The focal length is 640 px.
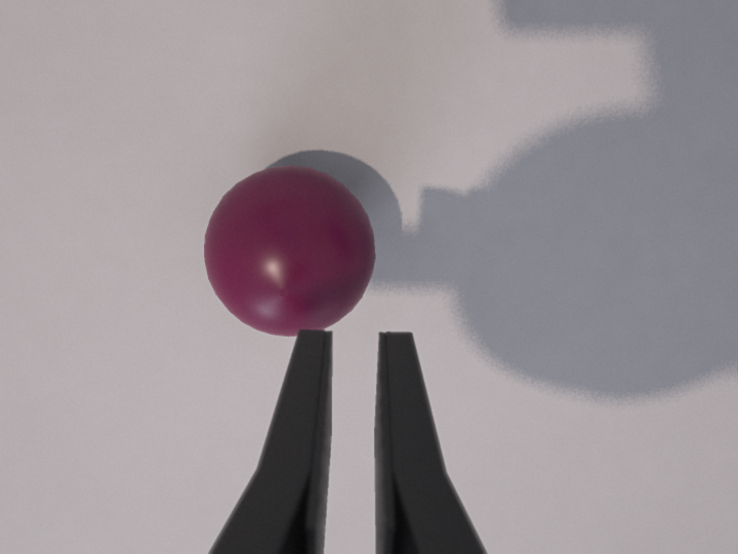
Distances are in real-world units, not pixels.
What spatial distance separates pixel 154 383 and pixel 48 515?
0.069m

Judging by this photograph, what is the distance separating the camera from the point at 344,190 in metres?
0.143

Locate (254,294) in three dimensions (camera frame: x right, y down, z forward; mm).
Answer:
(-24, 4, 134)

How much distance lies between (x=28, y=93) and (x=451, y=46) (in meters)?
0.100

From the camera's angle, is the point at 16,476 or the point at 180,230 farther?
the point at 16,476

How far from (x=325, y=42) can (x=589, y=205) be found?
0.263 ft

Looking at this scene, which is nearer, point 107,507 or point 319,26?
point 319,26

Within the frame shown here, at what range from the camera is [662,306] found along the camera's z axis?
0.605 feet

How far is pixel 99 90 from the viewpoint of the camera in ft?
0.495

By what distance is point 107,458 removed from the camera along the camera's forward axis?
0.203m

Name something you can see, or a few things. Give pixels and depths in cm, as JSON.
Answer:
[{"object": "ball", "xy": [289, 250], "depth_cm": 13.0}]

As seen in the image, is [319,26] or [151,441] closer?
[319,26]

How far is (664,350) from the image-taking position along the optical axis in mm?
192

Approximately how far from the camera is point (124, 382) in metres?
0.190

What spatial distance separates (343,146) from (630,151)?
0.073 m

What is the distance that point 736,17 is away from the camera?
14.8cm

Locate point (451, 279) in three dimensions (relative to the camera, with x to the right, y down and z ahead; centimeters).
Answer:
(2.3, 0.1, 17.8)

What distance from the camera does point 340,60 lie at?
150mm
